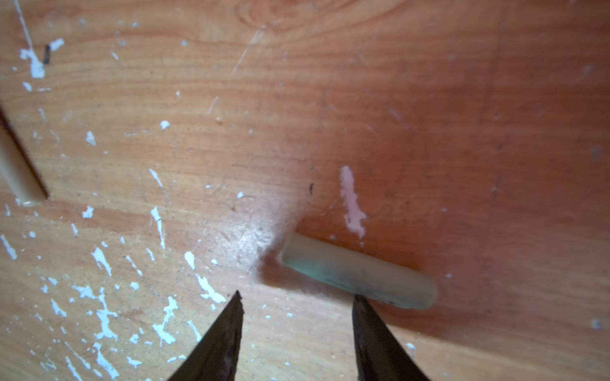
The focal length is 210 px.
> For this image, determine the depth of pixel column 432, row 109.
Approximately 2.8 inches
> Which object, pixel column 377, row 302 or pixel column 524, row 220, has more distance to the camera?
Pixel column 377, row 302
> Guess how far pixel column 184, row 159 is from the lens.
Approximately 4.0 inches
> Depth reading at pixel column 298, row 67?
Approximately 3.1 inches
